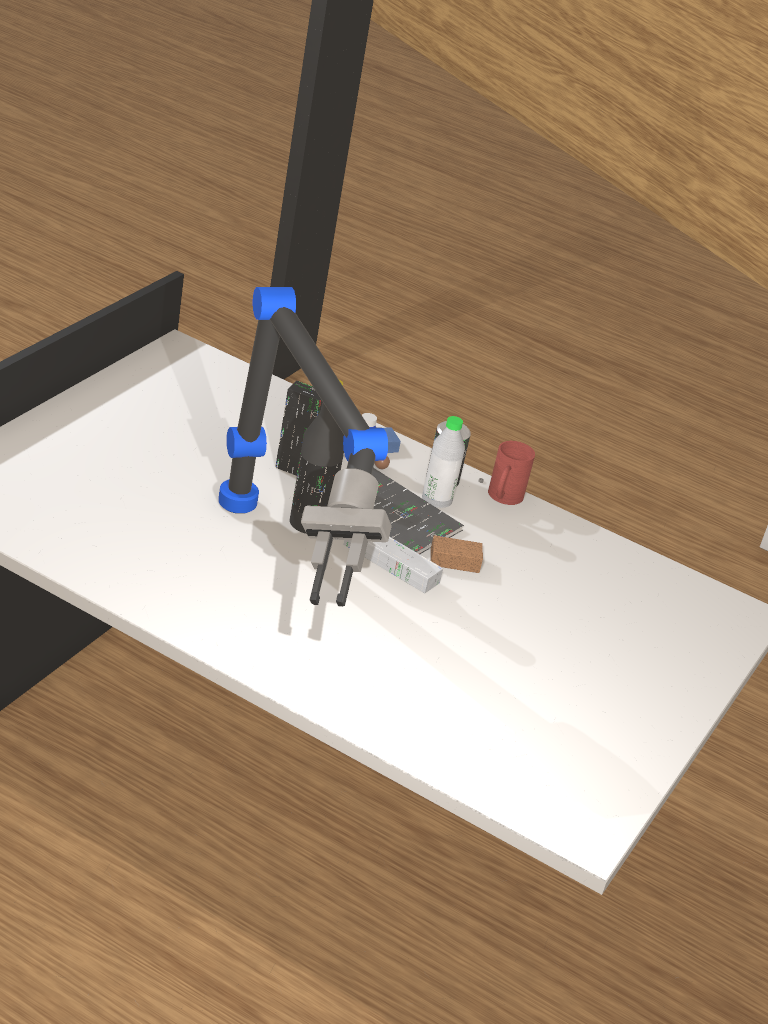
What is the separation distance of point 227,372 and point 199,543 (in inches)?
23.89

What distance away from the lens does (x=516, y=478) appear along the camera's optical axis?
10.394 ft

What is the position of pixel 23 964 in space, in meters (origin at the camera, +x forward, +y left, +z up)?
(3.049, 0.665, -0.835)

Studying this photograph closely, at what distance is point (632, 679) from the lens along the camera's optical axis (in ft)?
9.269

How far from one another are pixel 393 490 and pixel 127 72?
4103mm

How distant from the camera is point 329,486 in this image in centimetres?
295.9

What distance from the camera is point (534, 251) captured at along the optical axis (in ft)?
19.590

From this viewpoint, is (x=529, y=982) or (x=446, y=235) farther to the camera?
(x=446, y=235)

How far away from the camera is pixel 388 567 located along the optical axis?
295.4 cm

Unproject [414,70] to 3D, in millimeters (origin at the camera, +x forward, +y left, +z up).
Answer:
(7305, -135, 1951)

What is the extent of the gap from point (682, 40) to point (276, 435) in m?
3.554

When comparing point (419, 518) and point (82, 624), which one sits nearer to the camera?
point (419, 518)

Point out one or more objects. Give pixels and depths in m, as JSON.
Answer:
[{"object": "bottle", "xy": [445, 465], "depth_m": 3.099}]

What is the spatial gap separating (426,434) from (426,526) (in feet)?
5.772

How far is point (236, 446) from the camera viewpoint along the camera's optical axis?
9.655 ft

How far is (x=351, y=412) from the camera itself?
2.732m

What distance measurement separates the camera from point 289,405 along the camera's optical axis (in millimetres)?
3087

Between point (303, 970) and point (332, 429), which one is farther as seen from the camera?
point (303, 970)
